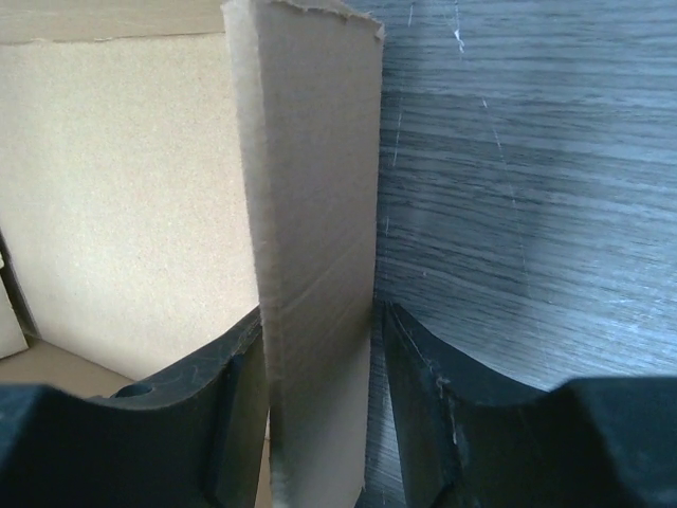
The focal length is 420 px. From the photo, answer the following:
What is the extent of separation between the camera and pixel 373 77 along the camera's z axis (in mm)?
99

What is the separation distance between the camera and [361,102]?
96 mm

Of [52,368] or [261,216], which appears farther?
[52,368]

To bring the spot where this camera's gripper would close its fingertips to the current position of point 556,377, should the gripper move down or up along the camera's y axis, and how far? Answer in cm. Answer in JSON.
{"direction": "down", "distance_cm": 2.0}

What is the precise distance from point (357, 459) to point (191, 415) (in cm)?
12.1

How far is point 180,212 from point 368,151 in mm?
98

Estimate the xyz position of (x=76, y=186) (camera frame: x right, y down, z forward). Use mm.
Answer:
(-123, -35, 197)

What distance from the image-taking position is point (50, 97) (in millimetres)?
184

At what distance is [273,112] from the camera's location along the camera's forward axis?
0.234 ft

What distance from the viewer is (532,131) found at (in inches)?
4.37

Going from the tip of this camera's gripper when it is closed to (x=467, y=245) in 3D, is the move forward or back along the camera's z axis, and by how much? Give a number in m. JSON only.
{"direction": "back", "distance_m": 0.020}

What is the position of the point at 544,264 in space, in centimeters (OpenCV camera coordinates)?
(6.2, 0.2, 12.1)

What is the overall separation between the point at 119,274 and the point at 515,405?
207 millimetres

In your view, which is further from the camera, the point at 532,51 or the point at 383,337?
the point at 383,337

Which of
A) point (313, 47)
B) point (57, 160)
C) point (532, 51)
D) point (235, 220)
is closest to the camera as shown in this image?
point (313, 47)

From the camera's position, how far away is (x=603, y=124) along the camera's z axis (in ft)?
0.339

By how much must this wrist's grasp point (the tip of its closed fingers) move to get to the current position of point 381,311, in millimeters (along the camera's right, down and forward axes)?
(20, 1, 1)

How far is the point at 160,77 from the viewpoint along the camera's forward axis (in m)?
0.152

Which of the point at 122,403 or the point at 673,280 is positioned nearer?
the point at 122,403

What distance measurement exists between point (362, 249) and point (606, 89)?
2.85 inches

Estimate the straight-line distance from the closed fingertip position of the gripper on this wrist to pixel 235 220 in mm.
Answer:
49

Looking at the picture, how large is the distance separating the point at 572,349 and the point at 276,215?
10.2 centimetres

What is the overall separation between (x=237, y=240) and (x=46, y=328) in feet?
0.601

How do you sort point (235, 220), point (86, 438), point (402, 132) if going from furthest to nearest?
1. point (235, 220)
2. point (402, 132)
3. point (86, 438)

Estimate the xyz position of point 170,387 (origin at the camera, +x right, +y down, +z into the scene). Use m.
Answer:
(-0.029, 0.023, 0.074)

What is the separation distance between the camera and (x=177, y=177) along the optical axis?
0.165m

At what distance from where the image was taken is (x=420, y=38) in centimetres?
11.6
